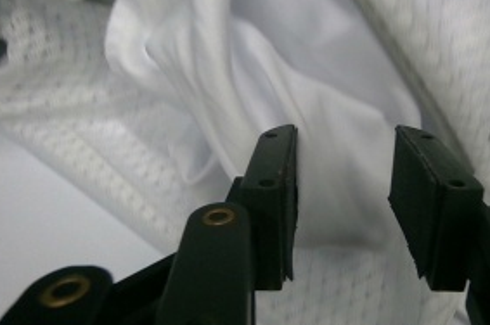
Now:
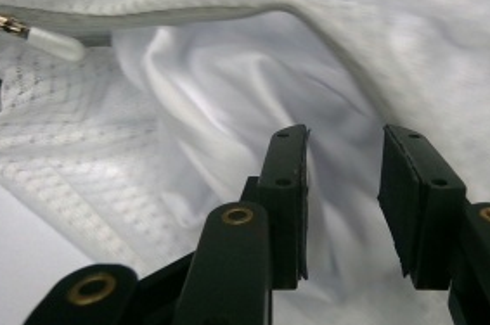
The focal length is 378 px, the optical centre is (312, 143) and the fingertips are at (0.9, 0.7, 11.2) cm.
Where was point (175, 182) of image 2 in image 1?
[182, 137]
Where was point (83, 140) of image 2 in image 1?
[95, 101]
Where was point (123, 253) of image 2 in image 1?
[134, 200]
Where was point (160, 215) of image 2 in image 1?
[168, 167]
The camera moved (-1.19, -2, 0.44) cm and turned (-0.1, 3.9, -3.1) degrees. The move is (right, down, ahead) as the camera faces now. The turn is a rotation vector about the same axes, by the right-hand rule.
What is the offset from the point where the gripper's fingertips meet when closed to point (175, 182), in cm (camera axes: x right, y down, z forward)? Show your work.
In image 1: (182, 137)
Lens distortion: small
Without the rotation = (182, 137) rotated by (0.1, -3.9, 3.1) degrees = (153, 128)
Parallax in y = 128 - 182 = -54 px
Pixels from centre = 128 - 143 = -15 px
Depth = (focal length * move down - pixels from centre * move ahead) / parallax = (378 * (-2) - (-15) * 0.44) / (-54) = (-756 - (-6.6)) / (-54) = -749.4 / (-54) = 13.9 cm
Right of the camera = (x - centre x) * depth / focal length = (175 - 312) * 13.9 / 378 = -5.0 cm
Down from the camera = (y - centre y) * depth / focal length = (182 - 143) * 13.9 / 378 = 1.4 cm
From the fingertips = (right, down, depth) - fingertips = (-5.0, 1.4, 13.9) - (0.9, 0.7, 11.2) = (-5.9, 0.7, 2.7) cm
If I closed now, would that point be between the fingertips? no
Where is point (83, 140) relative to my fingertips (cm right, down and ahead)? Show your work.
In image 1: (95, 101)
Lens distortion: small
Without the rotation = (95, 101) rotated by (0.1, -3.9, 3.1) degrees = (62, 86)
Parallax in y = 86 - 140 = -54 px
Pixels from centre = 86 - 143 = -57 px
Depth = (focal length * move down - pixels from centre * move ahead) / parallax = (378 * (-2) - (-57) * 0.44) / (-54) = (-756 - (-25.08)) / (-54) = -730.92 / (-54) = 13.5 cm
Right of the camera = (x - centre x) * depth / focal length = (83 - 312) * 13.5 / 378 = -8.2 cm
Down from the camera = (y - centre y) * depth / focal length = (140 - 143) * 13.5 / 378 = -0.1 cm
From the fingertips = (right, down, depth) - fingertips = (-8.2, -0.1, 13.5) - (0.9, 0.7, 11.2) = (-9.1, -0.8, 2.3) cm
If I closed now, would that point be between the fingertips? no
